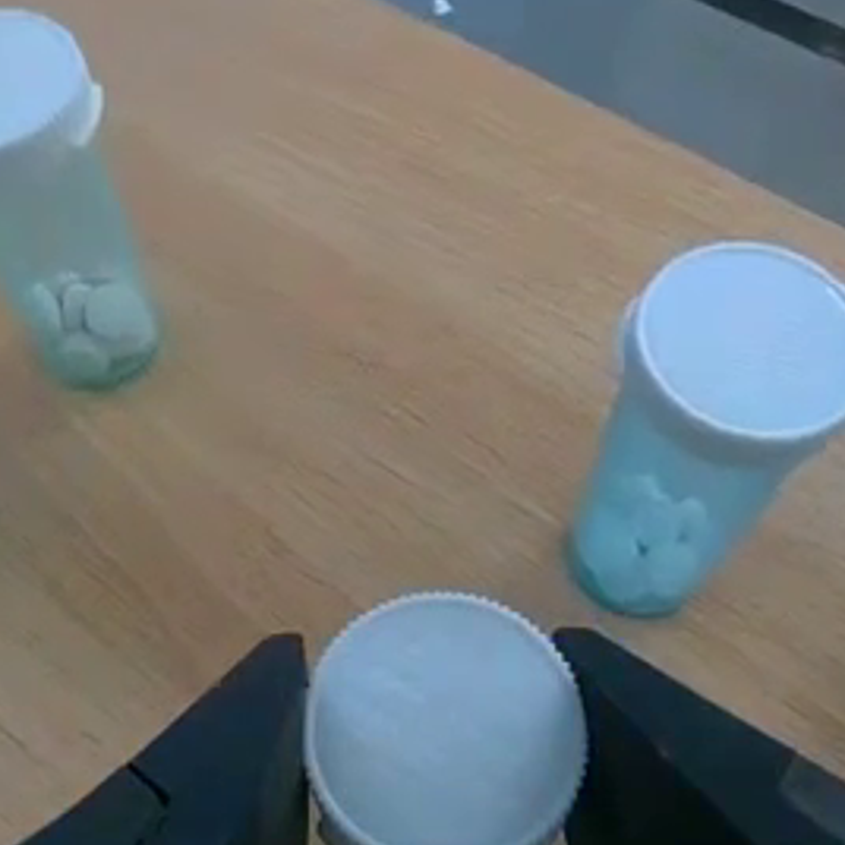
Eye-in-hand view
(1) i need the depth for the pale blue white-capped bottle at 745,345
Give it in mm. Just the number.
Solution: 109
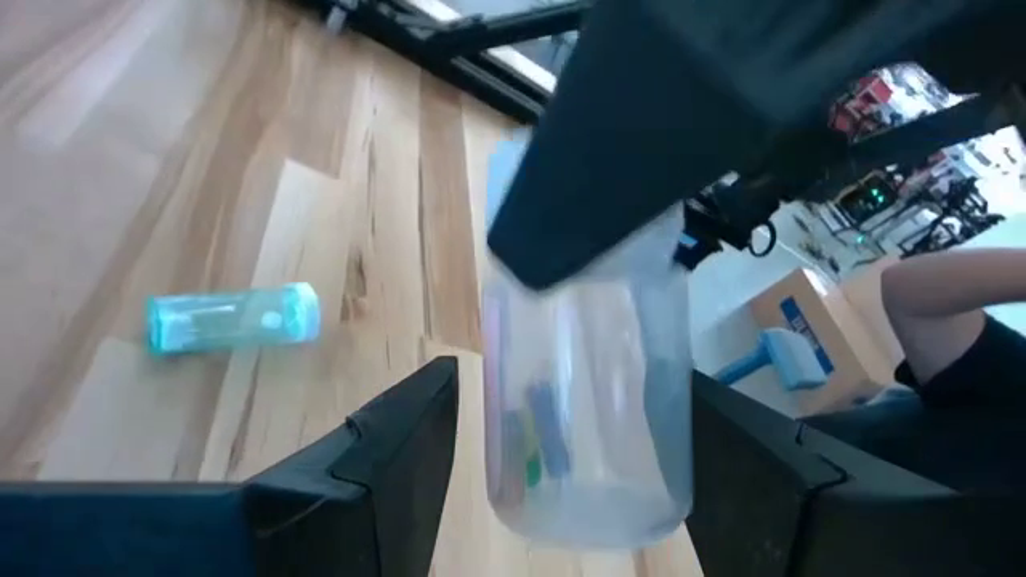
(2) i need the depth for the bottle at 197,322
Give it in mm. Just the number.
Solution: 206
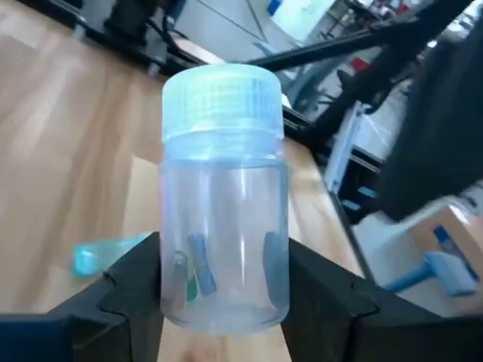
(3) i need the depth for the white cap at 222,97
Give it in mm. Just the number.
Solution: 81
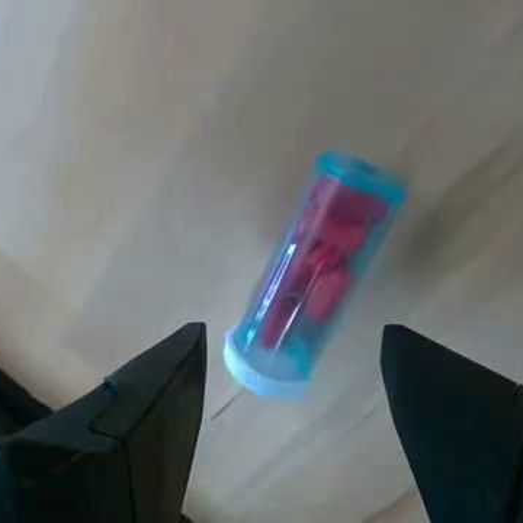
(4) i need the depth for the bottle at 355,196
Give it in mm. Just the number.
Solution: 121
